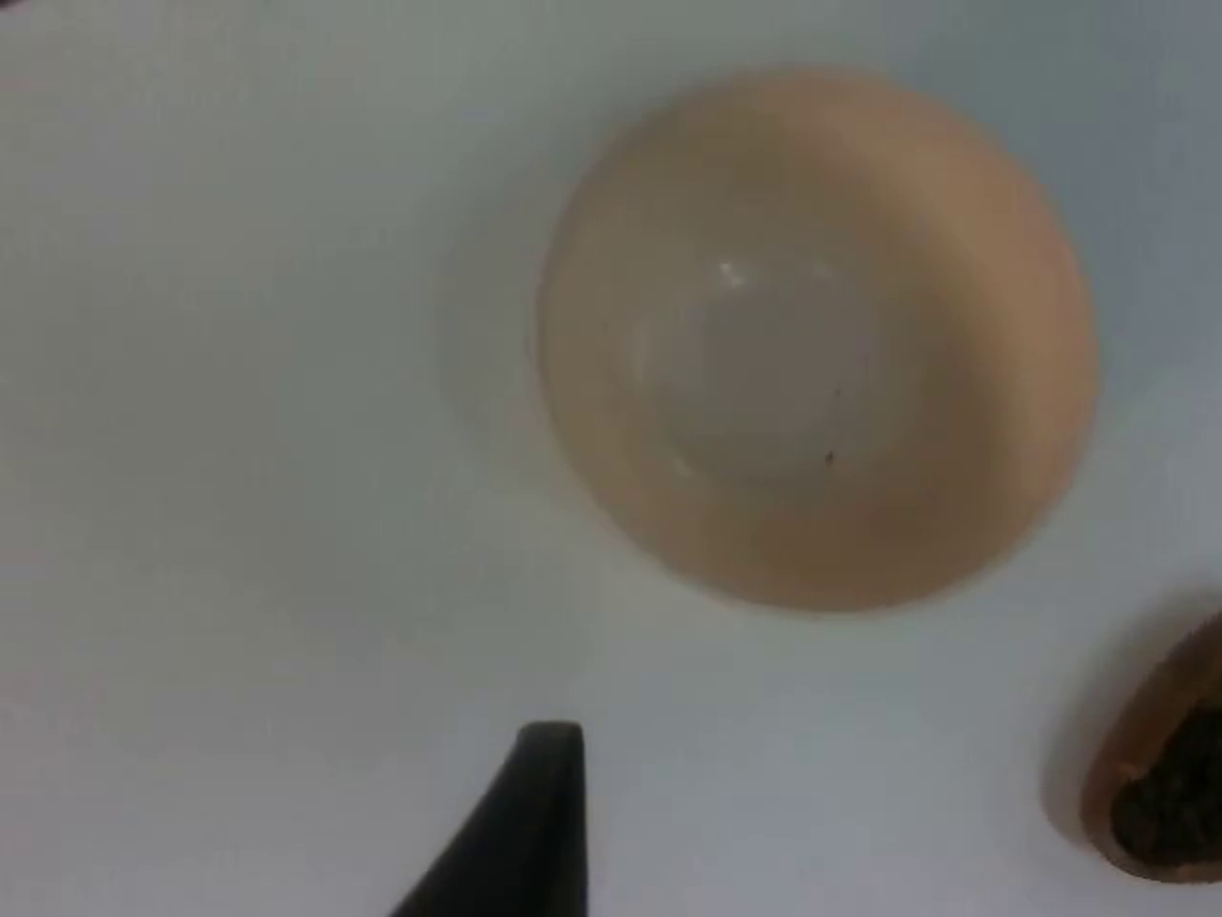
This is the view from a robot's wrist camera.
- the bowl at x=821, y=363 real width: 147 millimeters
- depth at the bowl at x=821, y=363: 362 millimeters
